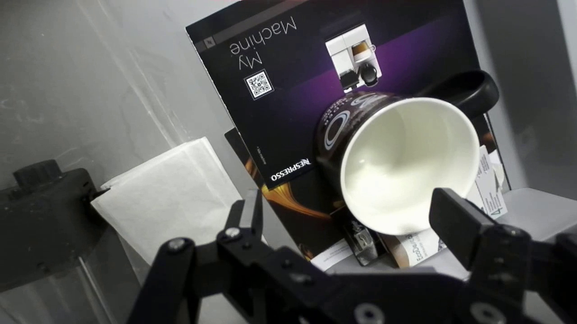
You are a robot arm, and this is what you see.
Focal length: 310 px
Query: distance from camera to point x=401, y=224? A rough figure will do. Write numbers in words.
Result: Two hundred ten millimetres.
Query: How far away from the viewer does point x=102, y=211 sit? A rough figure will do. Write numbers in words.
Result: Two hundred thirty-four millimetres.
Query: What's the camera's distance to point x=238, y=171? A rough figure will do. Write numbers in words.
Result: Two hundred seventy-one millimetres.
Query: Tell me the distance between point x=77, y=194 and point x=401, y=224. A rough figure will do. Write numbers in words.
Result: Two hundred thirty-four millimetres.
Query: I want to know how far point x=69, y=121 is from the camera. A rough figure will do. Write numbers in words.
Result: Two hundred forty-seven millimetres.
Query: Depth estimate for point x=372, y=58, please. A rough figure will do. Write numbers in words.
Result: Two hundred fifty-seven millimetres.
